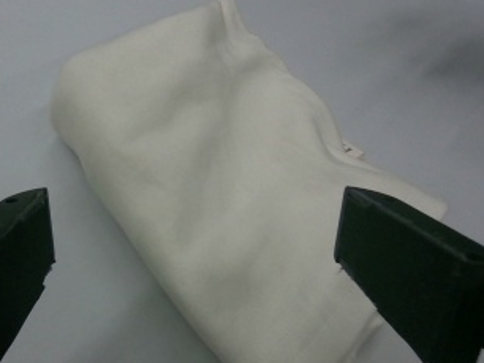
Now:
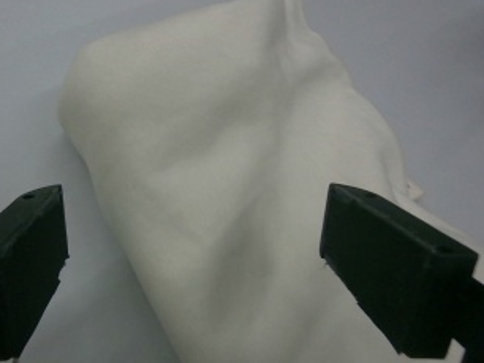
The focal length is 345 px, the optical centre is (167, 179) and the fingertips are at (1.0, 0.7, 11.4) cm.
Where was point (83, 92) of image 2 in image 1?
[68, 94]
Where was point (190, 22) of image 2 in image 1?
[145, 32]
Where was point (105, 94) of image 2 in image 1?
[84, 91]
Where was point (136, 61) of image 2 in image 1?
[106, 64]
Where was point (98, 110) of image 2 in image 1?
[80, 103]
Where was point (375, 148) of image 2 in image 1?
[309, 115]
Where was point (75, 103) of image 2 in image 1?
[62, 103]
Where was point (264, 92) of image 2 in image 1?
[210, 78]
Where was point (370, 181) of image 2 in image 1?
[307, 141]
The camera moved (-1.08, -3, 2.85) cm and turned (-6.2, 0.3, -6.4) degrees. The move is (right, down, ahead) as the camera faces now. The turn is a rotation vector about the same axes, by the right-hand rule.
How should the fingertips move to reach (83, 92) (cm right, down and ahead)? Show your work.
Match in image 1: (68, 94)
Lens distortion: small
Corrected for the turn = (68, 94) rotated by (6.2, -0.3, 6.4) degrees = (75, 42)
Parallax in y = 42 - 92 = -50 px
Pixels from centre = 42 - 179 = -137 px
Depth = (focal length × move down - pixels from centre × move ahead) / parallax = (345 × (-3) - (-137) × 2.85) / (-50) = (-1035 - (-390.45)) / (-50) = -644.55 / (-50) = 12.9 cm
Right of the camera = (x - centre x) × depth / focal length = (83 - 167) × 12.9 / 345 = -3.1 cm
Down from the camera = (y - centre y) × depth / focal length = (92 - 179) × 12.9 / 345 = -3.3 cm
Offset = (right, down, depth) - fingertips = (-3.1, -3.3, 12.9) - (1.0, 0.7, 11.4) = (-4.1, -4.0, 1.5) cm
Between the fingers? no
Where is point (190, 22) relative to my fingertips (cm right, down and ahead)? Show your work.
Match in image 1: (145, 32)
Lens distortion: small
Corrected for the turn = (145, 32) rotated by (6.2, -0.3, 6.4) degrees = (162, -16)
Parallax in y = -16 - 22 = -38 px
Pixels from centre = -16 - 179 = -195 px
Depth = (focal length × move down - pixels from centre × move ahead) / parallax = (345 × (-3) - (-195) × 2.85) / (-38) = (-1035 - (-555.75)) / (-38) = -479.25 / (-38) = 12.6 cm
Right of the camera = (x - centre x) × depth / focal length = (190 - 167) × 12.6 / 345 = 0.8 cm
Down from the camera = (y - centre y) × depth / focal length = (22 - 179) × 12.6 / 345 = -5.7 cm
Offset = (right, down, depth) - fingertips = (0.8, -5.7, 12.6) - (1.0, 0.7, 11.4) = (-0.2, -6.4, 1.2) cm
Between the fingers? no
